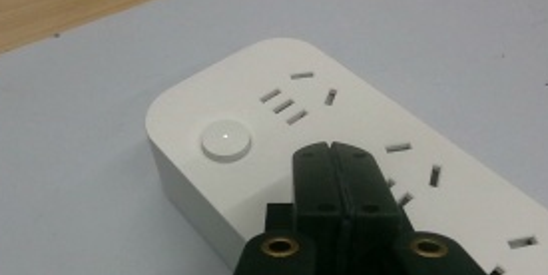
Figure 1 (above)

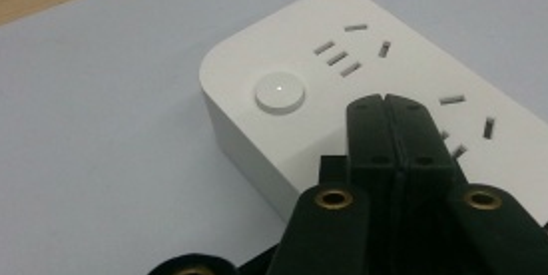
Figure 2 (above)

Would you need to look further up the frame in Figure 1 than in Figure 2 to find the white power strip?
No
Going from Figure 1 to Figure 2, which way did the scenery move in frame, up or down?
Up
